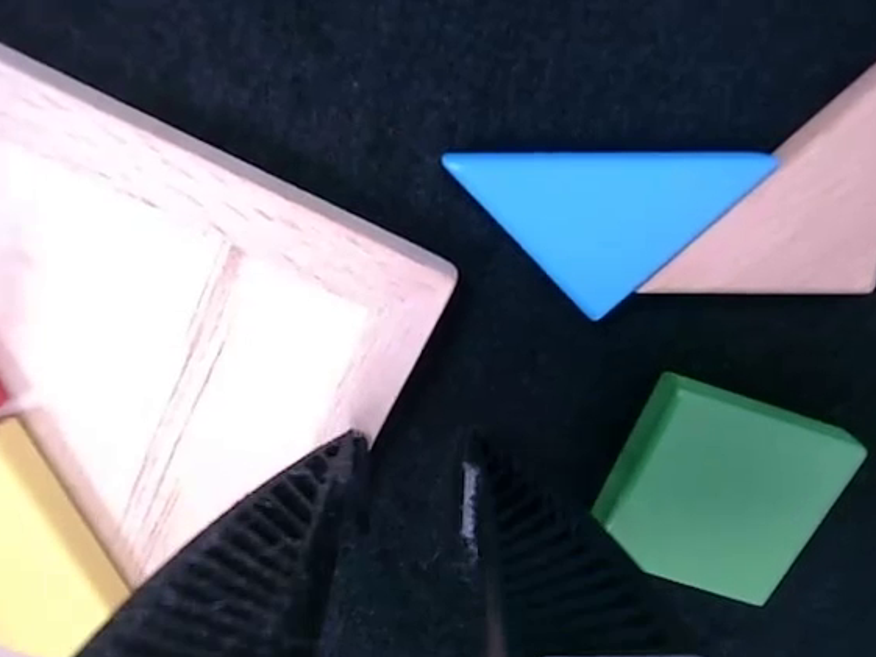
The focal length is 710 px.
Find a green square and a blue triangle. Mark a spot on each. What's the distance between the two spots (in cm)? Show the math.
Green square: at (725, 479), depth: about 12.0 cm
Blue triangle: at (600, 219), depth: about 10.6 cm
Gap across the image: about 4.8 cm
Depth gap = 12.0 - 10.6 = 1.4 cm
Straight-line distance = sqrt(gap across the image^2 + depth gap^2) = sqrt(4.8^2 + 1.4^2) = 5.0 cm
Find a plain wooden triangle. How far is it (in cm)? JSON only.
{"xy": [808, 233], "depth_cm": 10.5}
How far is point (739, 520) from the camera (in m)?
0.12
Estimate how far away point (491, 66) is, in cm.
10.5
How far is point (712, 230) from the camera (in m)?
0.10
